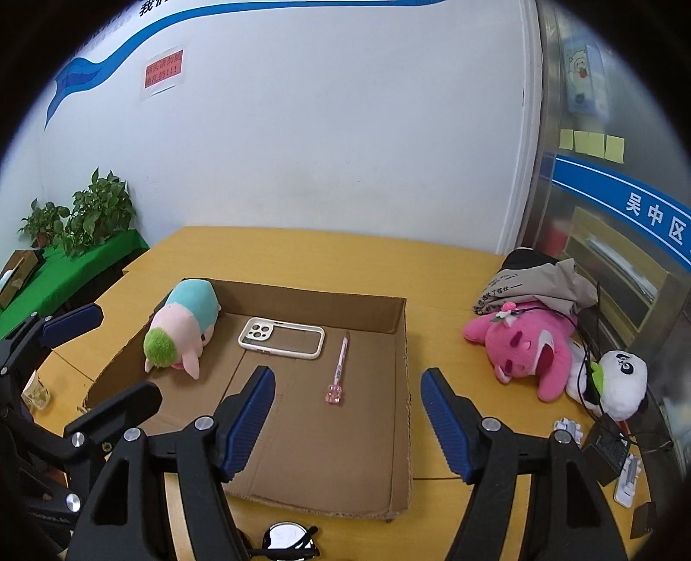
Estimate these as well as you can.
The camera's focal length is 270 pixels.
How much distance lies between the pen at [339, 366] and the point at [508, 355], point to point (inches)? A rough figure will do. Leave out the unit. 11
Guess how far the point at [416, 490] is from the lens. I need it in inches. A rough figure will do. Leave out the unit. 10
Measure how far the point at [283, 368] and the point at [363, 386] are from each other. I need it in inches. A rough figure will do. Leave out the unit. 5
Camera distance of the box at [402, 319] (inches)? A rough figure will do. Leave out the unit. 17
